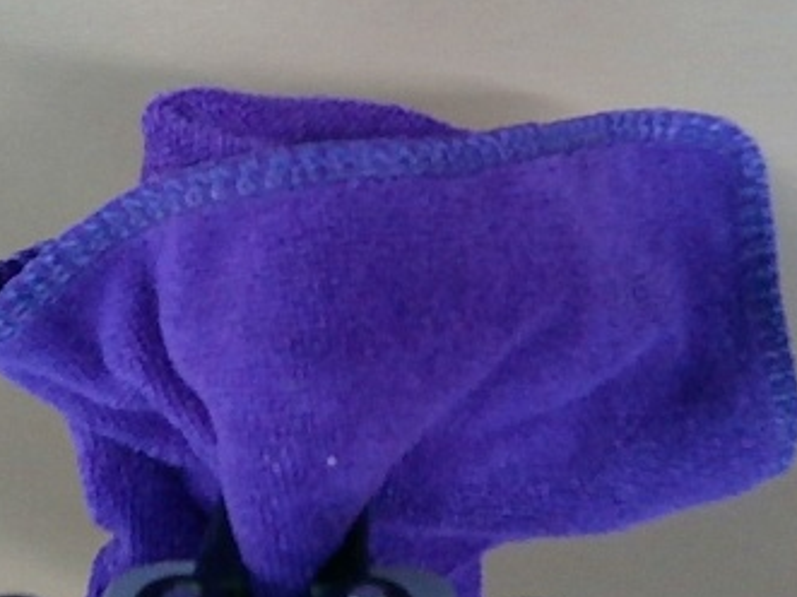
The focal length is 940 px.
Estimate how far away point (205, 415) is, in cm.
13.0
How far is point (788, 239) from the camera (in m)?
0.227
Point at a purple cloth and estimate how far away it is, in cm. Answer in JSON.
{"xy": [509, 333], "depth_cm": 13.6}
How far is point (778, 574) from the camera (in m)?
0.246
